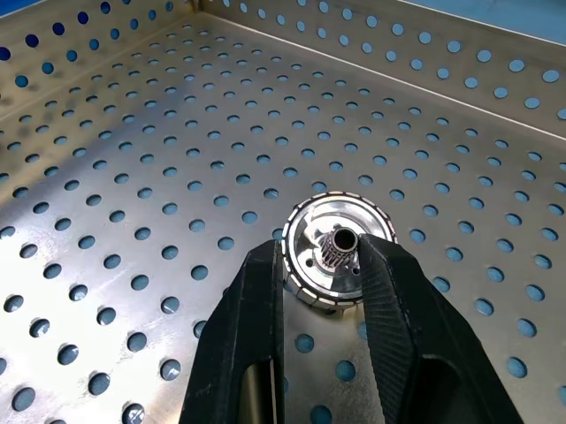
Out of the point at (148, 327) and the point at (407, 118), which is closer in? point at (148, 327)
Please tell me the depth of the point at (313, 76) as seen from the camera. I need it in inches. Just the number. 8.7
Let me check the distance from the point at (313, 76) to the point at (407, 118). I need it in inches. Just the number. 2.6
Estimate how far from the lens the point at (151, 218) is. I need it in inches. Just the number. 6.1
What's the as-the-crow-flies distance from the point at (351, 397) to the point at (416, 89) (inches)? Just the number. 7.0
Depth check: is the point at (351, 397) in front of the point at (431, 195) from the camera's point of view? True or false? True.
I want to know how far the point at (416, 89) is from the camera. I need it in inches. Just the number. 8.3
